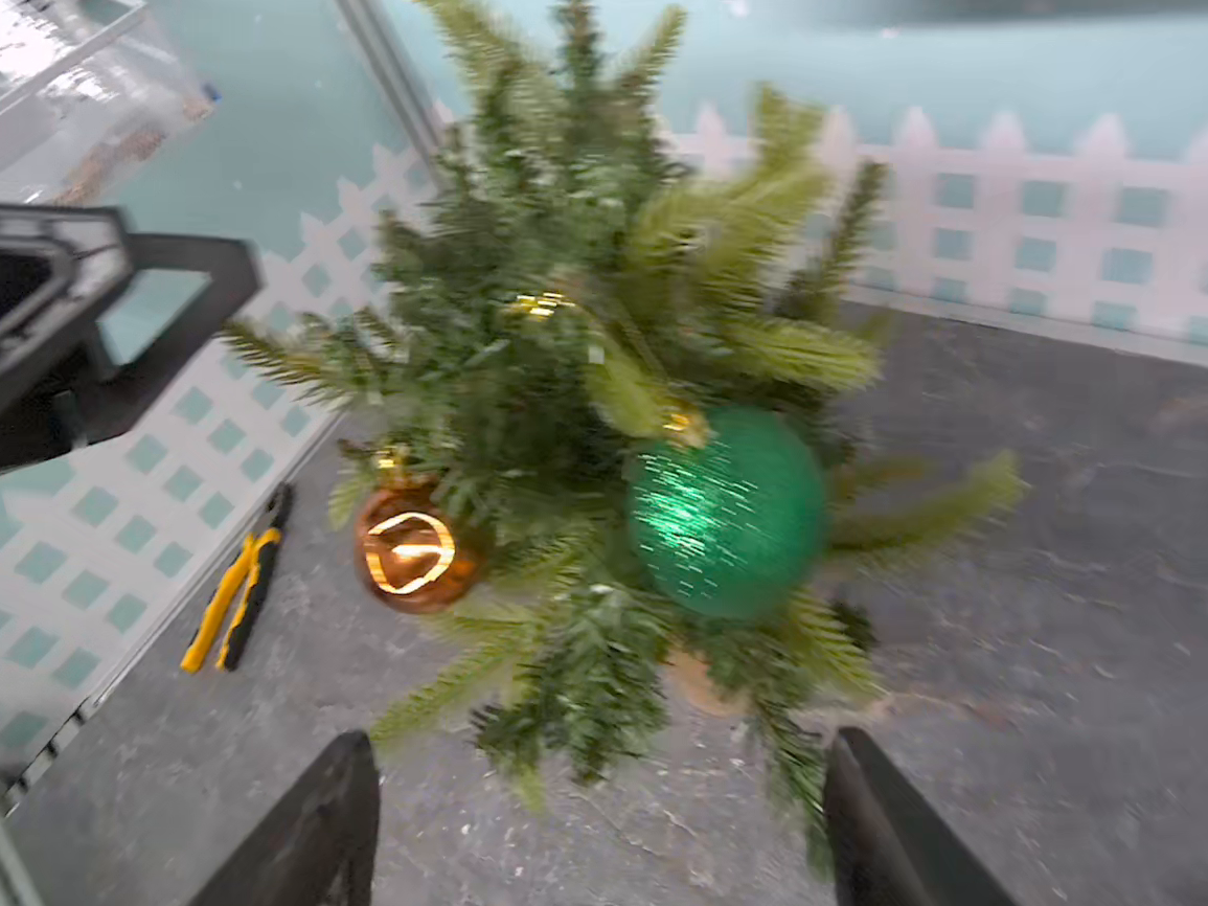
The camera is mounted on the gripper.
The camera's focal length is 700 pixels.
Give me the width of the glittery green ball @ 727,512, please. (in m) A rough figure will do.

0.06 meters

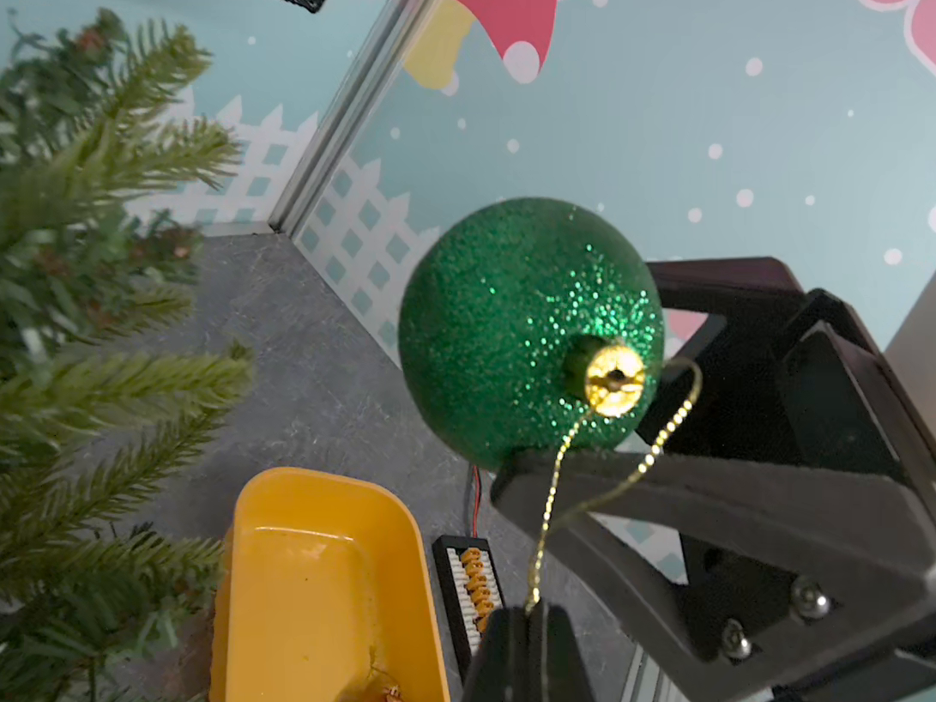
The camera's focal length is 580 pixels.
Give me the width of the glittery green ornament @ 526,323, please. (in m) A rough figure will do.

0.05 meters

